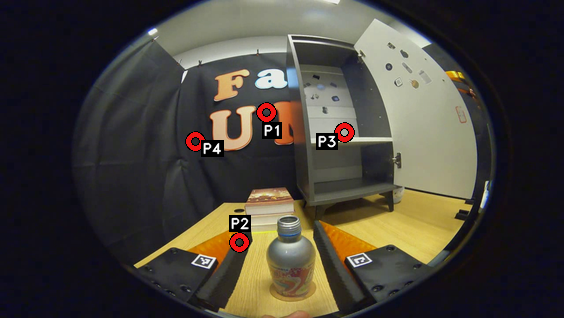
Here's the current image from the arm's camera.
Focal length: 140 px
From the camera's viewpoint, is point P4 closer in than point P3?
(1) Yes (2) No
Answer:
(2) No
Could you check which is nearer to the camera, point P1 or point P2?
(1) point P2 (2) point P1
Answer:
(1) point P2
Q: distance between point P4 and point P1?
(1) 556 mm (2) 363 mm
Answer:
(1) 556 mm
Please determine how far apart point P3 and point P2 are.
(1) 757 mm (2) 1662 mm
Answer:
(1) 757 mm
